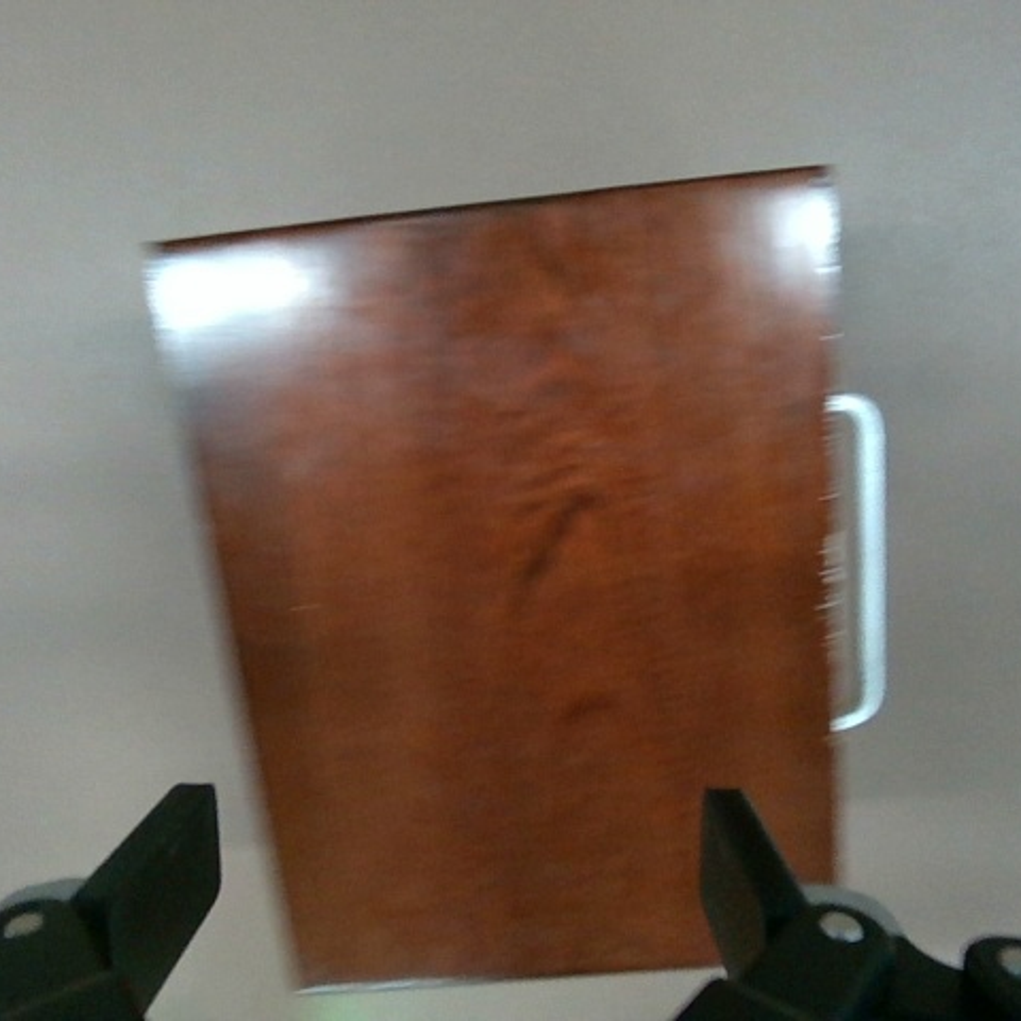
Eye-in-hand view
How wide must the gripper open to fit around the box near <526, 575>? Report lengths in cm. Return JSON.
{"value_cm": 25.0}
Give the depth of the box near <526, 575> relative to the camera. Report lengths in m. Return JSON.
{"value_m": 0.340}
